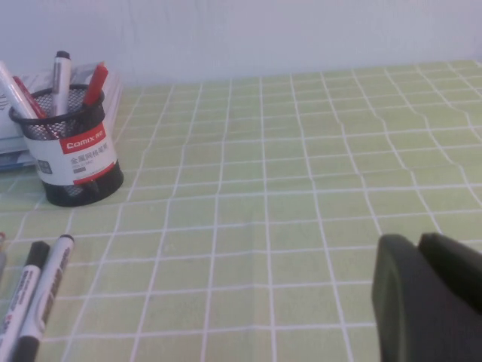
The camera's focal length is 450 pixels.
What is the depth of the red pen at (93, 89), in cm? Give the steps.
Physical span ≈ 4.6 cm
Edges: (88, 105), (103, 64)
Span in pixels = sqrt((103 - 88)^2 + (105 - 64)^2) = 44 px
Depth = focal length * physical span / span in pixels = 450 * 4.6 / 44 = 47.0 cm
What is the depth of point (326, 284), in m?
0.347
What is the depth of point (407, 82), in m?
0.671
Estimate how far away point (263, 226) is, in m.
0.414
